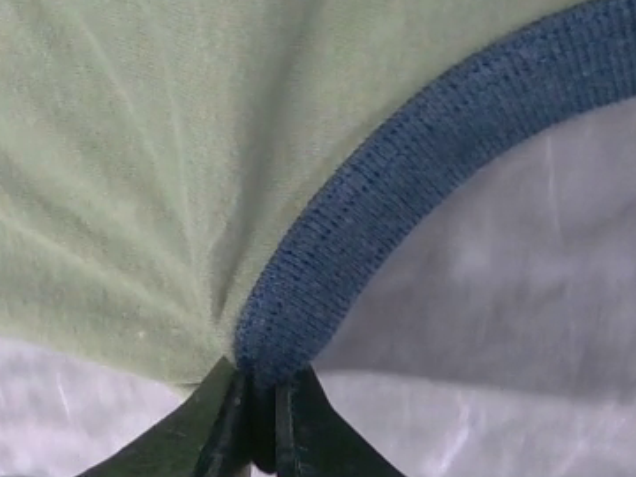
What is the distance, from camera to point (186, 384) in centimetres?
16.3

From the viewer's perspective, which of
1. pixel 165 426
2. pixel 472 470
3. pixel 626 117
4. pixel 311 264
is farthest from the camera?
pixel 472 470

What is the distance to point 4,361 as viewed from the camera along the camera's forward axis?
0.558 ft

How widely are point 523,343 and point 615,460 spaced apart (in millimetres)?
39

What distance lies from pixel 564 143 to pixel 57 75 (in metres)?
0.09

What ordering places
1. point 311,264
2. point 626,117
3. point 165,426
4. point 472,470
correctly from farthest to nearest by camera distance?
point 472,470 → point 311,264 → point 626,117 → point 165,426

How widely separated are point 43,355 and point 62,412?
0.064 feet

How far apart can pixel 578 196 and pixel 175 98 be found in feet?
0.25

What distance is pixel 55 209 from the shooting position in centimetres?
14.6

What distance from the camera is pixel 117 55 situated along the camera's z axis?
0.424 feet

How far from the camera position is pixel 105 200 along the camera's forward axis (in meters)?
0.14

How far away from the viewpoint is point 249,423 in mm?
117

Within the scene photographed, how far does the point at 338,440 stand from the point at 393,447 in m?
0.08

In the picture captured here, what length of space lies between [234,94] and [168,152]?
0.02 metres

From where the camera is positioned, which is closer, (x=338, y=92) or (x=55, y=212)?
(x=338, y=92)

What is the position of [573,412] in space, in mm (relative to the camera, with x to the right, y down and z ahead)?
(55, 38, 150)

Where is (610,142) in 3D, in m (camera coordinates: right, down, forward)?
(0.049, -0.016, 0.119)

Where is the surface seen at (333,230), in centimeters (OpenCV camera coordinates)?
(0.3, -0.1, 13.4)

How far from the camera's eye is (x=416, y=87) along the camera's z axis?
0.402 ft

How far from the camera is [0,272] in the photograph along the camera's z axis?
157 mm

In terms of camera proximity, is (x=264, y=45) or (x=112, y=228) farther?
(x=112, y=228)

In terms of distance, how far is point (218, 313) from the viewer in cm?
15.0
